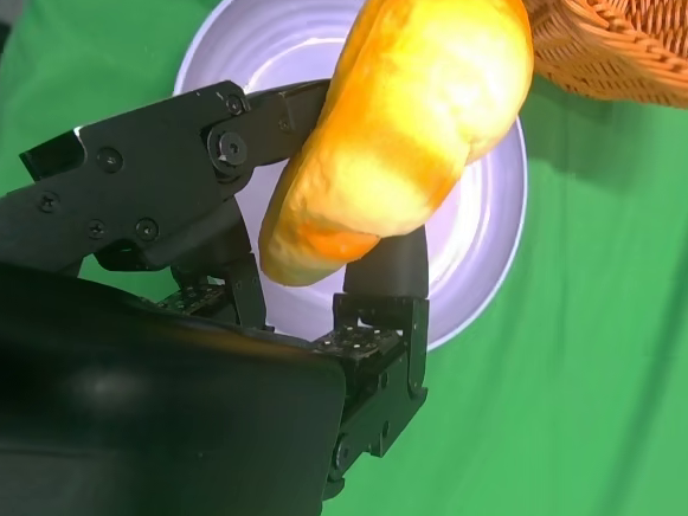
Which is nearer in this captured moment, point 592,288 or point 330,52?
point 330,52

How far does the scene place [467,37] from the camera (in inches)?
3.55

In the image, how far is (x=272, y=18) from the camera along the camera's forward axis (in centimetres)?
21.8

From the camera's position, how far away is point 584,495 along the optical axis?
313mm

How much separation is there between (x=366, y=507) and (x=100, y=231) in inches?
8.39

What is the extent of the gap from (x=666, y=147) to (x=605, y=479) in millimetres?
269

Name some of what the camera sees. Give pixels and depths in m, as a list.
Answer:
- roll [410,120]: 0.092 m
- plate [487,238]: 0.260 m

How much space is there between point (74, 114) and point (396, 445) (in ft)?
0.732

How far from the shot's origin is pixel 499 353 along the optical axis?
0.286 m

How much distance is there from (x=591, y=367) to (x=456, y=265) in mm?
148

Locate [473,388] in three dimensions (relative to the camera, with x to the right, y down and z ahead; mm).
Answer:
(78, 79, 276)

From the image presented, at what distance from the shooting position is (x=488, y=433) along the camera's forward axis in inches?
11.00

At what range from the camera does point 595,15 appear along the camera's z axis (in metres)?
0.212

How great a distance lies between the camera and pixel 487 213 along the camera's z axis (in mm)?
264

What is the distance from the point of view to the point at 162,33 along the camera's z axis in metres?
0.207

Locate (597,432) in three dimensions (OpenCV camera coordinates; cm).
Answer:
(18.0, 12.4, 32.2)

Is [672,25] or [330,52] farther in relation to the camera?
[672,25]

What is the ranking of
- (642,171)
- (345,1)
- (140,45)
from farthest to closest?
(642,171), (345,1), (140,45)
